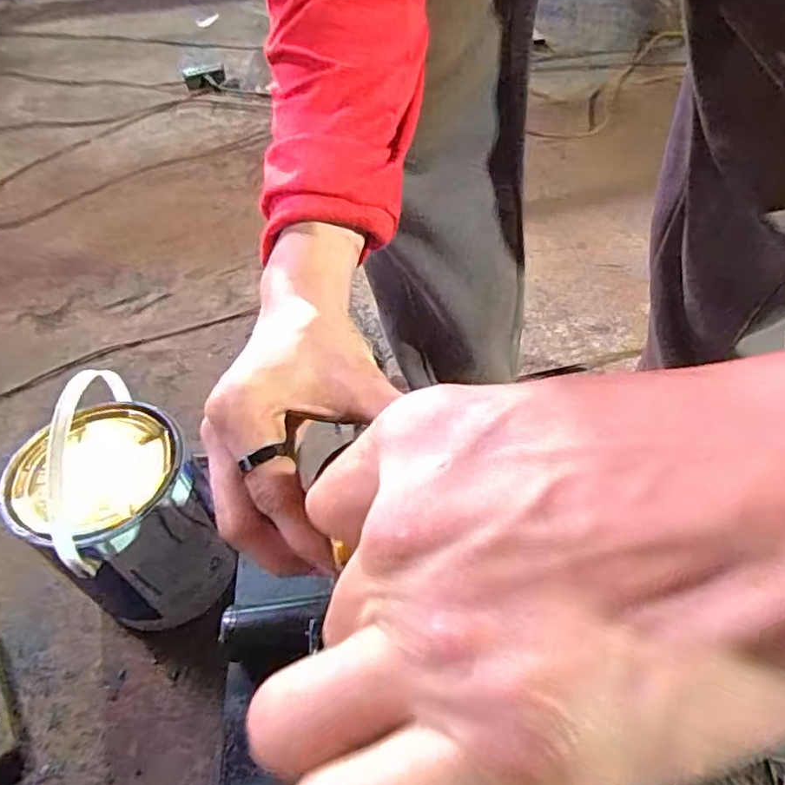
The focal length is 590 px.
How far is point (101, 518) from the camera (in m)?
0.52
